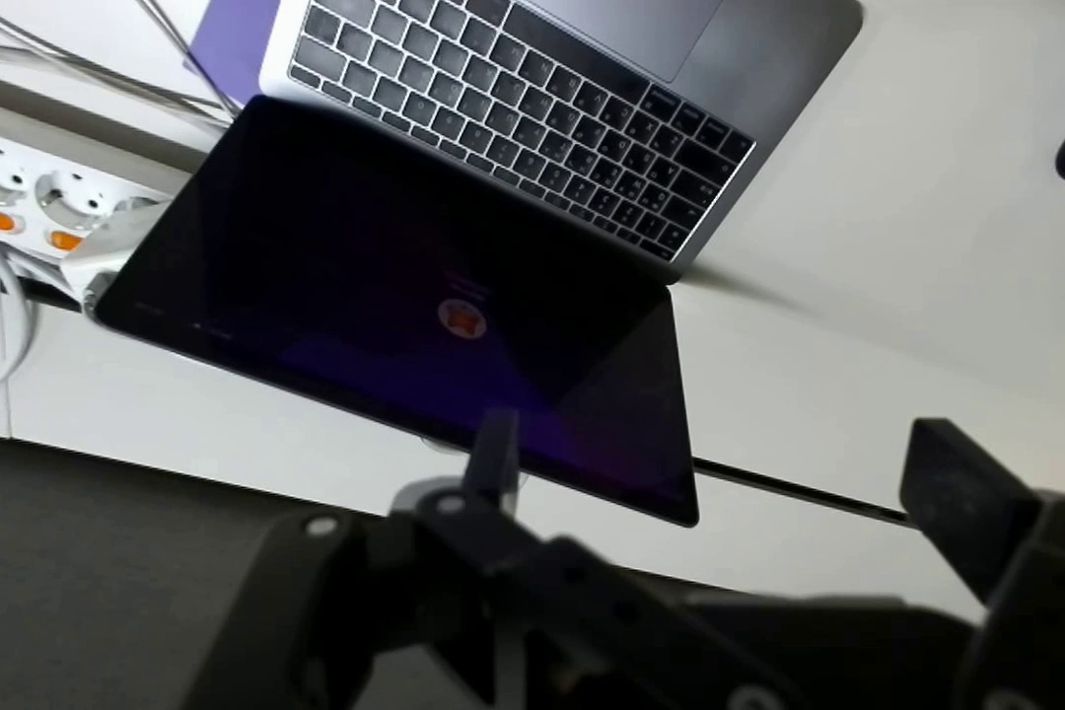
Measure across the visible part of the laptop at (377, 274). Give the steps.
Actual size ~ 30.1 cm
Edges: (170, 203), (681, 378)
Size in pixels = sqrt((681 - 170)**2 + (378 - 203)**2) = 540 px
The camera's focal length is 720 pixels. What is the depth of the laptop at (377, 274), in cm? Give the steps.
Distance from the camera = focal length * actual size / size in pixels = 720 * 30.1 / 540 = 40.1 cm
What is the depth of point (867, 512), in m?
0.738
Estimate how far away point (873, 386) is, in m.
0.629
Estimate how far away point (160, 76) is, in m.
0.439
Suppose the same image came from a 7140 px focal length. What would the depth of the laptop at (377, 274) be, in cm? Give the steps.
Distance from the camera = focal length * actual size / size in pixels = 7140 * 30.1 / 540 = 398.0 cm
